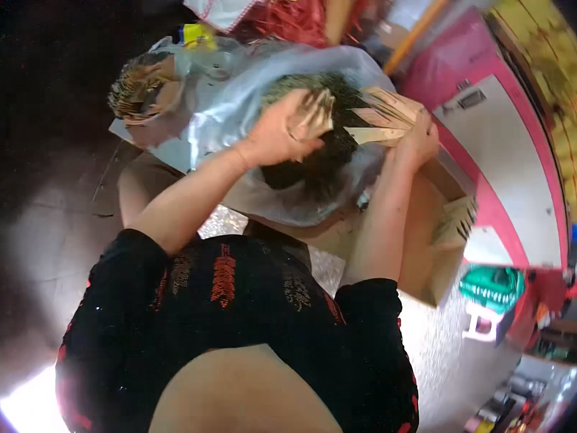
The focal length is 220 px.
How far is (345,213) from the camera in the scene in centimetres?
46.0

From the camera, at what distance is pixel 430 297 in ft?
1.639

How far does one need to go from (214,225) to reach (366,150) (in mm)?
730

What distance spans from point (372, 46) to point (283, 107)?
0.701 metres

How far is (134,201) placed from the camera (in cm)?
34.1

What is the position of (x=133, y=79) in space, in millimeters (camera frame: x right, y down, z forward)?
(-301, -264, 288)

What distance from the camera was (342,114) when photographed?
0.416 m

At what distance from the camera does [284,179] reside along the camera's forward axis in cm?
40.2

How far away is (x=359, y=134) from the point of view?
0.289 m

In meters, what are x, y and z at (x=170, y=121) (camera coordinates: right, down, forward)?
(-0.251, -0.200, 0.390)

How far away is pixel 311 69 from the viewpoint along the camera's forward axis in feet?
1.245

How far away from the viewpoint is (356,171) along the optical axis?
41.2 centimetres

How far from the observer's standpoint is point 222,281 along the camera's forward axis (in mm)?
220

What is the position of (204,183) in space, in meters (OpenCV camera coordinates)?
(-0.106, -0.041, 0.264)
